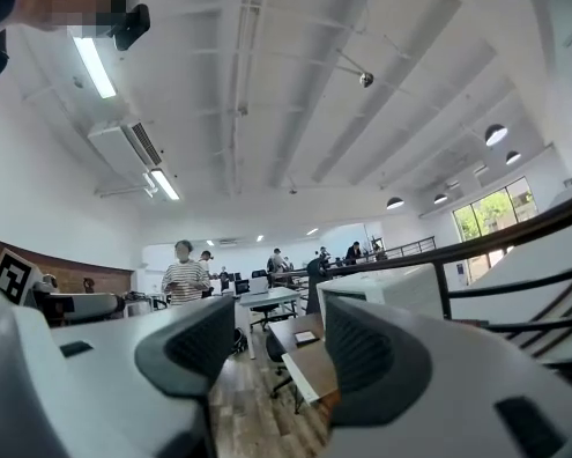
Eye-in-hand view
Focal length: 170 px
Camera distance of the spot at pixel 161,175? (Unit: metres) Around 2.48 metres.
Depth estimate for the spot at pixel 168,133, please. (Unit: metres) Around 2.32 metres.
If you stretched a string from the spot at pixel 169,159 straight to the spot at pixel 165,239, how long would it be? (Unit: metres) Around 2.34 metres.
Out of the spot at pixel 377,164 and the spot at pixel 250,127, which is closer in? The spot at pixel 250,127.
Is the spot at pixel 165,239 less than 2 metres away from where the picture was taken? No.
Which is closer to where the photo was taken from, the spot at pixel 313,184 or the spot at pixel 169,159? The spot at pixel 169,159.
